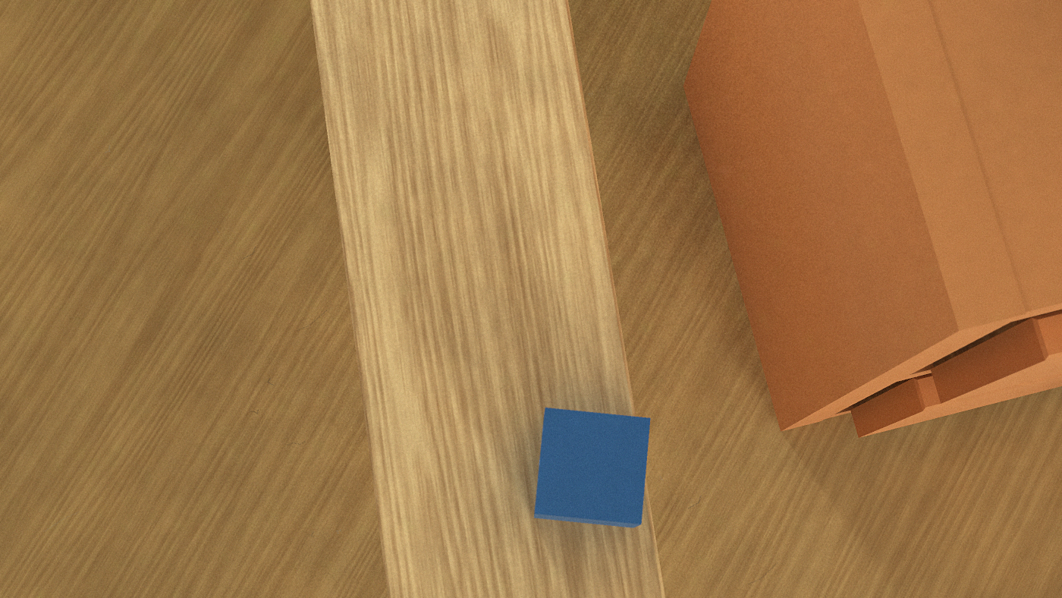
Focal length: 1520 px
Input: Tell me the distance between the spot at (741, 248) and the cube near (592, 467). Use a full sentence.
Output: The vector from the spot at (741, 248) to the cube near (592, 467) has a length of 23.7 centimetres.
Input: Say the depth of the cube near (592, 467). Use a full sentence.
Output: Seen from the camera, the cube near (592, 467) lies at a depth of 42.3 centimetres.
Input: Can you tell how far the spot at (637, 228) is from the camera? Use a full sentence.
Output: From the viewpoint of this photo, the spot at (637, 228) is 66.7 centimetres away.
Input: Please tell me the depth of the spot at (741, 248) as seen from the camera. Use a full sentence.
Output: The spot at (741, 248) sits 63.8 centimetres from the camera.
